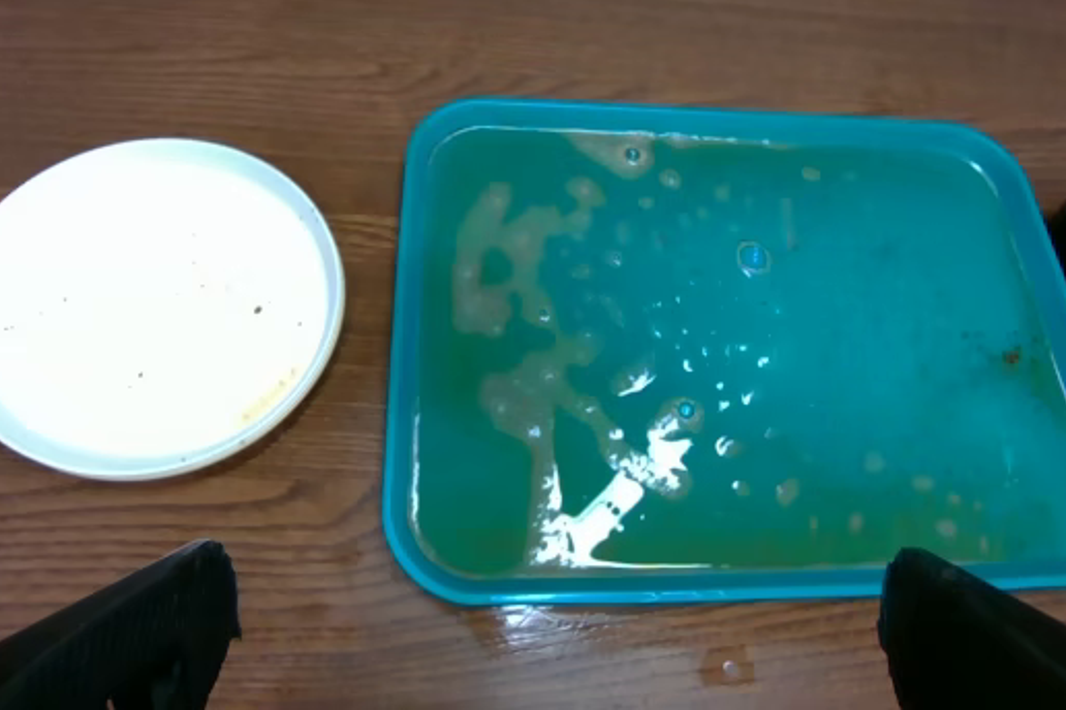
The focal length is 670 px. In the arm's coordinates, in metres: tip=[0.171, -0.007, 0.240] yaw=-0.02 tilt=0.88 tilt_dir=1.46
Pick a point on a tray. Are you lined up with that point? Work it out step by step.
Tray: at (420, 545)
Going straight down, the gripper lands at: (494, 617)
Gap right in the picture ≈ -0.038 m
Gap up in the picture ≈ 0.032 m
Picture right, in the arm's axes = (cos(yaw), sin(yaw)) = (cos(-0.02), sin(-0.02)) = (1.000, -0.020)
Picture up, in the arm's axes = (-sin(yaw), cos(yaw)) = (0.020, 1.000)
Move = gap right × picture right + gap up × picture up = -0.038 × (1.000, -0.020) + 0.032 × (0.020, 1.000) = (-0.037, 0.033) m
New position = tip + move = (0.171, -0.007) + (-0.037, 0.033) = (0.134, 0.026) m
Length of the move = √((-0.037)² + 0.033²) = 0.050 m
Lined up (within 0.02 m)? 0.050 ≥ 0.02, so no
